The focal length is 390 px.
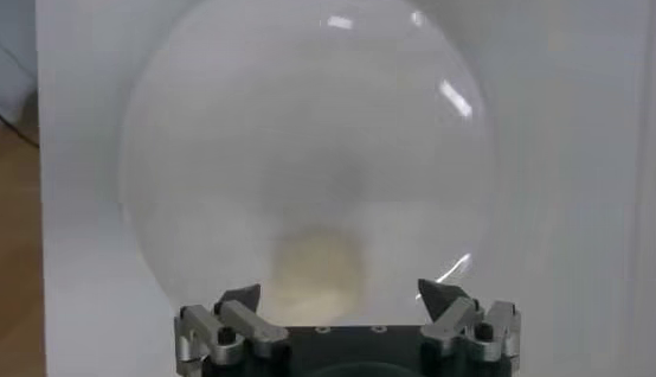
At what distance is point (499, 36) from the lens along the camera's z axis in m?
0.38

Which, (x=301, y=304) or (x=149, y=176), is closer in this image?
(x=149, y=176)

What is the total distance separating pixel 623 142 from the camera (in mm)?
435

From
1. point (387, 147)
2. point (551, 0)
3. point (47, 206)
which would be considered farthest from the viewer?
point (551, 0)

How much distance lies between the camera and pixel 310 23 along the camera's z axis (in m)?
0.32

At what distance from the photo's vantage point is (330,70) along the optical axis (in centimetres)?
33.2

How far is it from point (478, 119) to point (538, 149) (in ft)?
0.28

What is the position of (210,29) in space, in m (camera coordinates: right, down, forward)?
(-0.091, -0.122, 0.302)

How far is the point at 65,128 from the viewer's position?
0.939ft

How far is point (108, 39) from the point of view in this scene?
29.1cm

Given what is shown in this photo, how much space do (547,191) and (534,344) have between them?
165 millimetres

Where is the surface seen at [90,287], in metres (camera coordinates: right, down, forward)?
(-0.183, 0.076, 0.294)

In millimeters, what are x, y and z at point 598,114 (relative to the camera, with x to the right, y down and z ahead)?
(291, -79, 422)

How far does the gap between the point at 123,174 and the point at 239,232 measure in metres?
0.10

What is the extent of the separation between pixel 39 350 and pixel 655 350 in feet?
4.01

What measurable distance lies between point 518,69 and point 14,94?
869 millimetres

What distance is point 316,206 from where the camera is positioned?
33.7 centimetres

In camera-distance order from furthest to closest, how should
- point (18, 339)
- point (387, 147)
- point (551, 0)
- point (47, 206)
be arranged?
point (18, 339)
point (551, 0)
point (387, 147)
point (47, 206)

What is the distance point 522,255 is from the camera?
1.324 ft

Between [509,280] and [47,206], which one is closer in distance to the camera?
[47,206]

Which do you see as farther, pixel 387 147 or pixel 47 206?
pixel 387 147

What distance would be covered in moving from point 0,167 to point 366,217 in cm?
98.9

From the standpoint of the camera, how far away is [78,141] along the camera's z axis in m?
0.29
